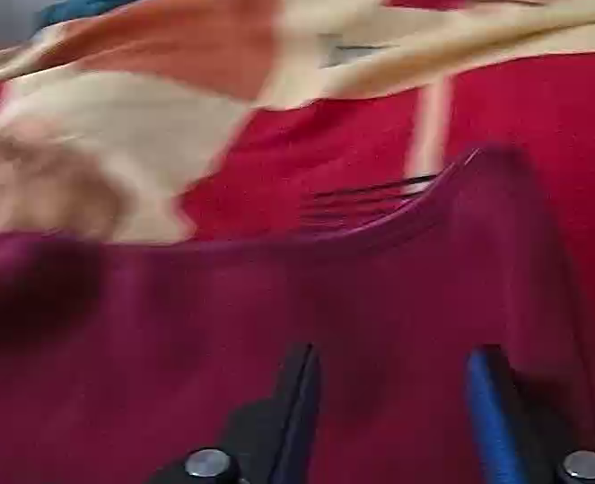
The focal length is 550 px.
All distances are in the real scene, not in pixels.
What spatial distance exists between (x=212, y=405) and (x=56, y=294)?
0.308 ft

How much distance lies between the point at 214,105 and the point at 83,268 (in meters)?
0.182

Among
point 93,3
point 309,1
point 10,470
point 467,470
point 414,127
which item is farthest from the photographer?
point 93,3

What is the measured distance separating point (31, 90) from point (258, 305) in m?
0.346

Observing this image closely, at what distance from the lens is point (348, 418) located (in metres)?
0.152

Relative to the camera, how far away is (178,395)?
17.5cm

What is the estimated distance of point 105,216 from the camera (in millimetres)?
300

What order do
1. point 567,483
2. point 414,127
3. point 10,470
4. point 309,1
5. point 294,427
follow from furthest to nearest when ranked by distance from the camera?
point 309,1 > point 414,127 > point 10,470 > point 294,427 > point 567,483

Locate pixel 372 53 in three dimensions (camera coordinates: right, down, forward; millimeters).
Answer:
(45, -117, 326)

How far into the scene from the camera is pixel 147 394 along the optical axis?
179 mm

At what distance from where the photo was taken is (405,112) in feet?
0.948

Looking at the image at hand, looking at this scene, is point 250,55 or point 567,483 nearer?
point 567,483

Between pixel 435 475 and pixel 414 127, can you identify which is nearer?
pixel 435 475

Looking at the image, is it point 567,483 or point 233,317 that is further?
point 233,317

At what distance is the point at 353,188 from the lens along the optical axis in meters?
0.270

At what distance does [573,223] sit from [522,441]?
5.58 inches

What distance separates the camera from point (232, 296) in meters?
0.192

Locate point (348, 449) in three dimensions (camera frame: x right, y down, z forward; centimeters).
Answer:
(1.3, 5.8, 14.6)

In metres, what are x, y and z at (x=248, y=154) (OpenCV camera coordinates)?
(-0.030, -0.052, 0.327)

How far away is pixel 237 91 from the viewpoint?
14.72 inches

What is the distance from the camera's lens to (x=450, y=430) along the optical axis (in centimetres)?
13.9

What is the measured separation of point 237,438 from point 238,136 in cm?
27.4

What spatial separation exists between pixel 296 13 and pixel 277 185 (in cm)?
15.1
